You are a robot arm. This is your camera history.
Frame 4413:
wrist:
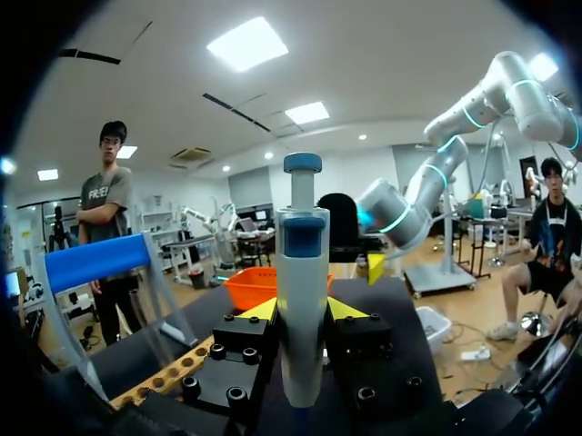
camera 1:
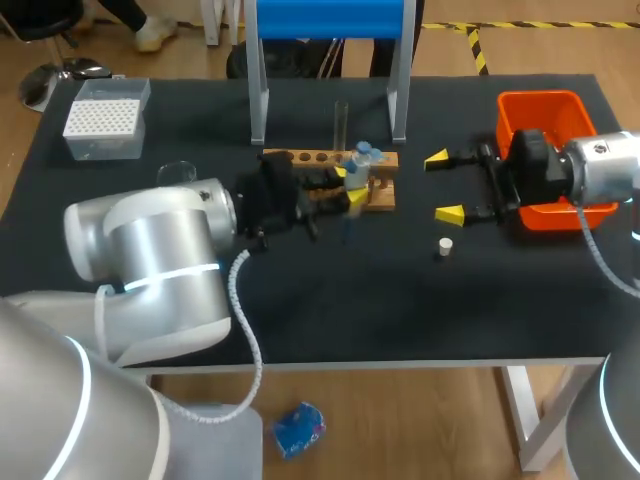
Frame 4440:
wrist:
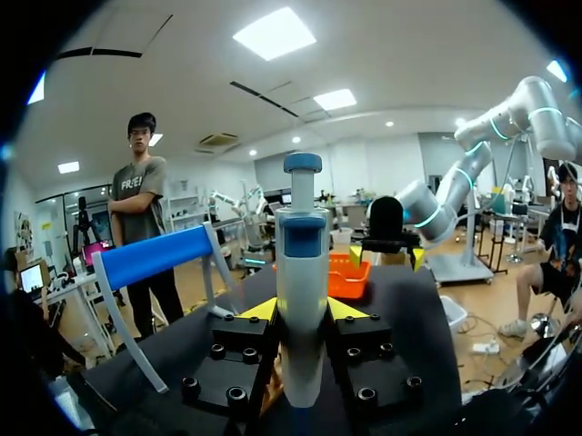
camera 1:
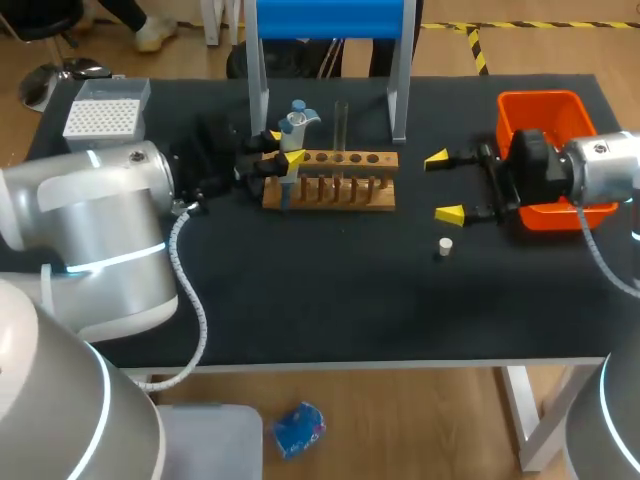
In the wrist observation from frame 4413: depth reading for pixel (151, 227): 3.65 m
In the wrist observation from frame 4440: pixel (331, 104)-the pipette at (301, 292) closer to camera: The pipette at (301, 292)
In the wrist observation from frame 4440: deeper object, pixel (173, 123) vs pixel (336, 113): Pixel (336, 113)
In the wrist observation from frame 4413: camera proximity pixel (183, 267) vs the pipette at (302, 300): The pipette at (302, 300)
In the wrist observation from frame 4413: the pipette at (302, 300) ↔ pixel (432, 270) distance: 2.57 m
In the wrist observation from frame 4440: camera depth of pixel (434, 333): 0.29 m
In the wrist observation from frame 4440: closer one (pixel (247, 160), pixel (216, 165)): Pixel (216, 165)
